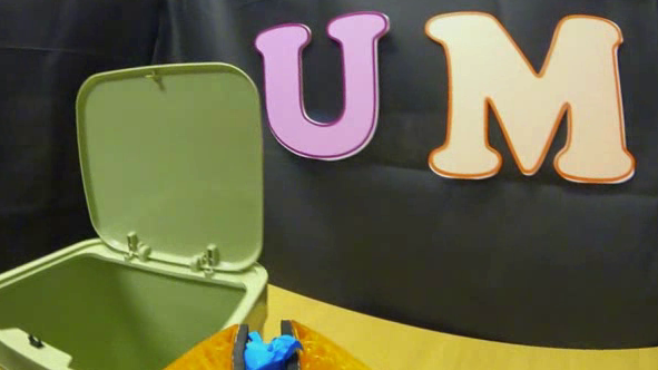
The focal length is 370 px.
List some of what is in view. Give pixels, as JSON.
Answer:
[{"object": "open bin", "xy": [87, 315]}]

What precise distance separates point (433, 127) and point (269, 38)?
37.3 cm

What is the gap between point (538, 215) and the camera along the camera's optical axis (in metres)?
0.493

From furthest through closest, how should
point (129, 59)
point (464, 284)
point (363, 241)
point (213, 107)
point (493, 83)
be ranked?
point (129, 59), point (363, 241), point (464, 284), point (493, 83), point (213, 107)

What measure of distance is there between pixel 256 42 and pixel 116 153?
0.509 metres

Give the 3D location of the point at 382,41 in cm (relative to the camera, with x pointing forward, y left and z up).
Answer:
(57.6, -10.0, 27.1)

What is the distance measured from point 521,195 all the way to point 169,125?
48.8 cm

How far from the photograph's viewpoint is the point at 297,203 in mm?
704

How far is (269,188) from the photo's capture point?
728mm

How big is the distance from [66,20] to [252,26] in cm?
42.5

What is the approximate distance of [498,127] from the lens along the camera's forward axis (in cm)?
51.6

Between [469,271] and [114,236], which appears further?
[469,271]

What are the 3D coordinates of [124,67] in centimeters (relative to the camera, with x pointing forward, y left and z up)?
(73.4, 47.4, 32.7)

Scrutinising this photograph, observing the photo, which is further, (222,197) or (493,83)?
(493,83)

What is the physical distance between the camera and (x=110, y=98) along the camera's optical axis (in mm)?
261

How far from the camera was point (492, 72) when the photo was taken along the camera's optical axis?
1.628ft

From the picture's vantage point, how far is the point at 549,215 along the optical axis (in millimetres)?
484

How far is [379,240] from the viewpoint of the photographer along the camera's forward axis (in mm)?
636
